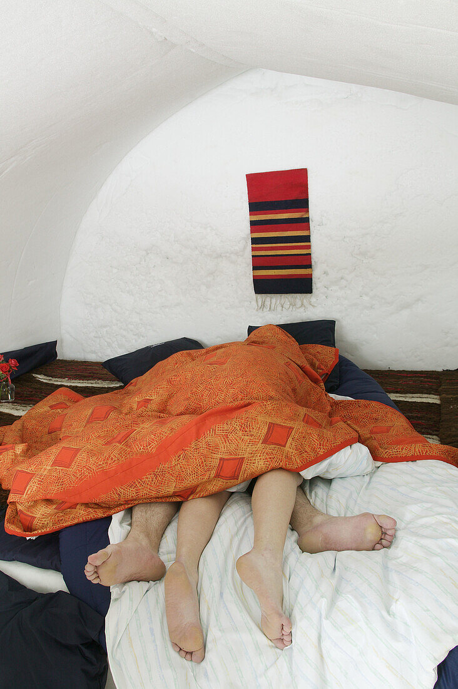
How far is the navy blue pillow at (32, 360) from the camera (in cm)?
344.1
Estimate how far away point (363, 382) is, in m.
2.406
